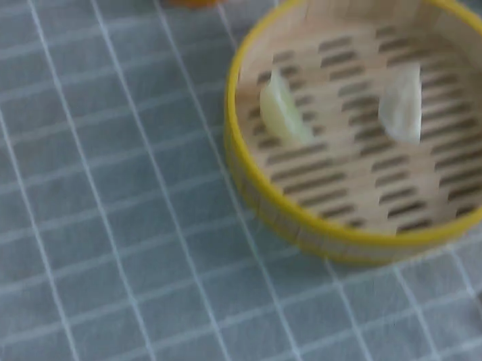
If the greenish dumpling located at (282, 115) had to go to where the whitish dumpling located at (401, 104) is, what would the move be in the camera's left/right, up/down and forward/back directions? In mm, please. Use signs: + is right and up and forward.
[87, 10, 11]
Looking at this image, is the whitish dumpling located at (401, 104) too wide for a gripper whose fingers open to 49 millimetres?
No
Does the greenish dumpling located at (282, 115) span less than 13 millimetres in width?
No
